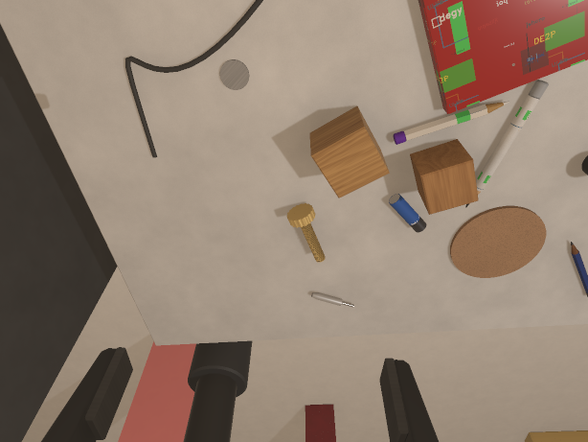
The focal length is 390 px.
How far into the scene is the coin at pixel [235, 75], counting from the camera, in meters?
Roughly 0.342 meters

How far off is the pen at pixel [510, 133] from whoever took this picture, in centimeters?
Roughly 36.4 centimeters

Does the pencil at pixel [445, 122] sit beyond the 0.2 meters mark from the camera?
Yes

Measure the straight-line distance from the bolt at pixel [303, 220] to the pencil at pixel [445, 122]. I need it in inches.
Roughly 6.3 inches

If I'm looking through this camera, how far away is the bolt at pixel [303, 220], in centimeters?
Roughly 39.9 centimeters

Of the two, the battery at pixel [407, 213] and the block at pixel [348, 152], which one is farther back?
The battery

